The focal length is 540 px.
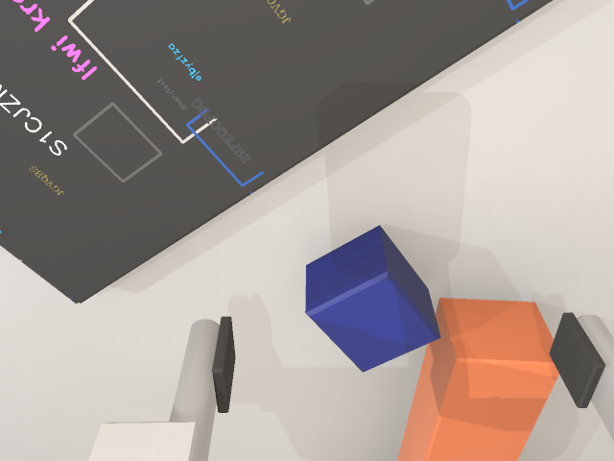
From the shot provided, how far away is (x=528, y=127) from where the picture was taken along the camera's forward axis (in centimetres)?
12.6

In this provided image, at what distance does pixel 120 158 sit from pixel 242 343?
0.074 meters

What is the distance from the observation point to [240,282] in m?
0.155

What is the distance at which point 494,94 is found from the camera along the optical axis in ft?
0.399

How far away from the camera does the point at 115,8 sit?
10.2 cm

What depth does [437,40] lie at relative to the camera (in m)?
0.105

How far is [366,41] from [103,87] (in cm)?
5.5

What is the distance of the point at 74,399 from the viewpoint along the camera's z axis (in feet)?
0.609

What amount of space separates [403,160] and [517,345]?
0.058 meters

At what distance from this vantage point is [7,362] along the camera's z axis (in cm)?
17.5

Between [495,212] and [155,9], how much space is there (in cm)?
9.4

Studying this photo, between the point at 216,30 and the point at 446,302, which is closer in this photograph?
the point at 216,30

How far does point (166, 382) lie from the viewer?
0.180 metres

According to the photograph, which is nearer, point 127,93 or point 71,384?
point 127,93

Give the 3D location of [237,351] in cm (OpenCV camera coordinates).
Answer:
(-2.2, 3.8, 17.1)

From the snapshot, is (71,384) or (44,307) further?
(71,384)

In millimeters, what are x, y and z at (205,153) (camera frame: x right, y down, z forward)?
(-22, -17, 120)

